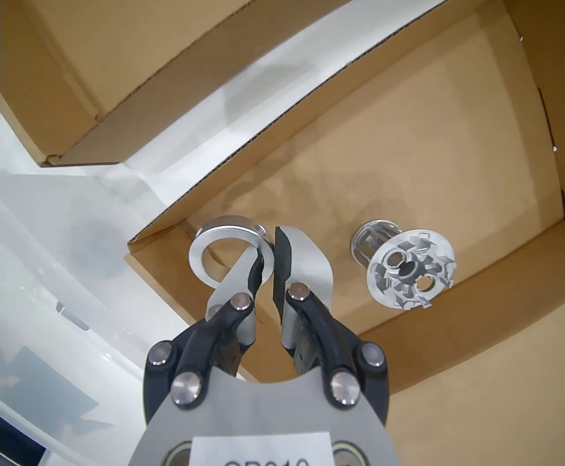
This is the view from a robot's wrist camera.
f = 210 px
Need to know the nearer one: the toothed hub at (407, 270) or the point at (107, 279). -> the toothed hub at (407, 270)
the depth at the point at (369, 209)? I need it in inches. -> 7.0 in
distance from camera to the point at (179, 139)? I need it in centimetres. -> 16.6 cm
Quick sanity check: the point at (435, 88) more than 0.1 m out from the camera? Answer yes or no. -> yes
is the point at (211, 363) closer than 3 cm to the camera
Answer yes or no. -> no
